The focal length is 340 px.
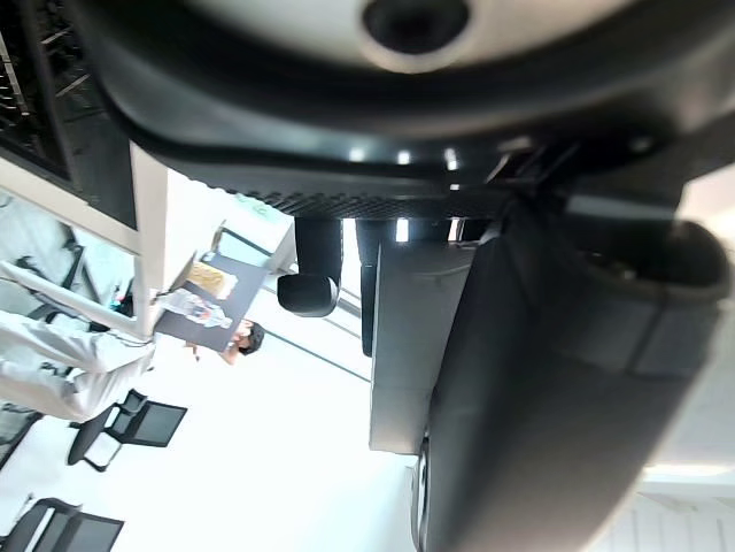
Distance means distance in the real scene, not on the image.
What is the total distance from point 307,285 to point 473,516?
0.089 meters

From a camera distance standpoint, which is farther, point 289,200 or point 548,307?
point 289,200

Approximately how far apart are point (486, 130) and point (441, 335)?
63 millimetres

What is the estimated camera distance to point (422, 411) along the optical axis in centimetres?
10.9

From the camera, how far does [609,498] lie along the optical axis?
5.3cm

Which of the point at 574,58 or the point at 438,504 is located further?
the point at 438,504

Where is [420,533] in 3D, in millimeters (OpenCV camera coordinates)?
(9, 59, 84)

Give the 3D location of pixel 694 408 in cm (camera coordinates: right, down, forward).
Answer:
(8.0, 3.0, 8.9)

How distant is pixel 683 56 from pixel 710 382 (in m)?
0.084

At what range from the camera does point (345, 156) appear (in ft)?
0.168

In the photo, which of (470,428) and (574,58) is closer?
(574,58)

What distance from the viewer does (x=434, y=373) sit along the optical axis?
4.06 inches

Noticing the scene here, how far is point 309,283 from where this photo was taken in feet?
0.418

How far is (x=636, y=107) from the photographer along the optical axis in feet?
0.137

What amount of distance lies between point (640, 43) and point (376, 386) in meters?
0.098

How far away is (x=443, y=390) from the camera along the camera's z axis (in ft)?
0.238

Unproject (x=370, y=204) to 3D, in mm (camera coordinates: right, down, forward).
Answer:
(-3, -18, 69)

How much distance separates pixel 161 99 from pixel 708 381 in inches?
4.96

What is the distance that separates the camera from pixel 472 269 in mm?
64

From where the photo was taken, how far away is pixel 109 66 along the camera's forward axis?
0.144 ft

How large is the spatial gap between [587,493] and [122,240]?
88.3 cm
